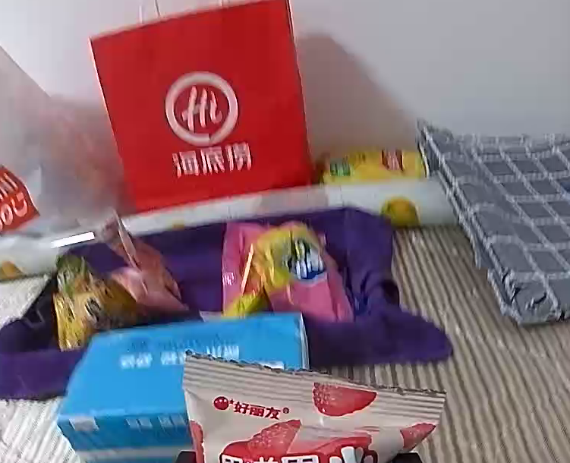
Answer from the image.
closer to viewer the point at (162, 426) vs the point at (20, 215): point at (162, 426)
depth order the point at (266, 320) vs the point at (330, 26) - farther: point at (330, 26)
sensor-to-point at (513, 309) distance (meters): 0.352
estimated depth of the point at (335, 310) (meters): 0.336
camera range to the point at (210, 257) (meters): 0.506
